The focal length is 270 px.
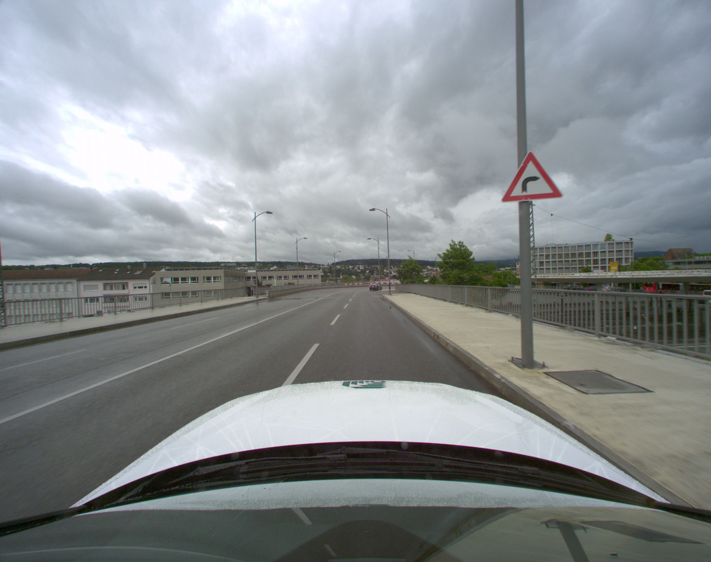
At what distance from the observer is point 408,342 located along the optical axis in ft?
21.4

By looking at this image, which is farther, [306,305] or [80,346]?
[306,305]

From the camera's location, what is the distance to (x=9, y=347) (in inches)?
294

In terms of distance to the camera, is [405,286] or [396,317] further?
[405,286]

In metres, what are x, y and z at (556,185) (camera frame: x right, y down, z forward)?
(2.93, -1.38, 3.98)

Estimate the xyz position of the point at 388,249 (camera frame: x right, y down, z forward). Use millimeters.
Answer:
(2824, -2998, 26707)

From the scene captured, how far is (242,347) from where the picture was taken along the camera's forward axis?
246 inches

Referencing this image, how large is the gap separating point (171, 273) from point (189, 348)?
66.9 m

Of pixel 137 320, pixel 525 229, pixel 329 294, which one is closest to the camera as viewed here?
pixel 137 320

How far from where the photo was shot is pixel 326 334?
7.53 m

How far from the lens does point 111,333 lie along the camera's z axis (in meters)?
9.16

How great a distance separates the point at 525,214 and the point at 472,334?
18879 mm

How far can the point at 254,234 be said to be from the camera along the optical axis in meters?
26.7

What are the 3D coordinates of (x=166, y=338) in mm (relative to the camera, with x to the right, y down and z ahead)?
(-5697, 1699, 7800)

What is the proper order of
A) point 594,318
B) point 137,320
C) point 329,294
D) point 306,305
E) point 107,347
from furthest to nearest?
1. point 329,294
2. point 306,305
3. point 137,320
4. point 107,347
5. point 594,318

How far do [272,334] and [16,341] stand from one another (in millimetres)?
7472

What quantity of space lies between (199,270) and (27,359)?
207 ft

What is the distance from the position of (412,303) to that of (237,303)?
556 inches

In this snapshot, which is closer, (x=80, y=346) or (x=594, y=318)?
(x=594, y=318)

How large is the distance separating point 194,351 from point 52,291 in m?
80.6

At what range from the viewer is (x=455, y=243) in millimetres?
30228

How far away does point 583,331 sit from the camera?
20.2ft

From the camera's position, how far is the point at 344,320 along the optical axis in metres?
10.5
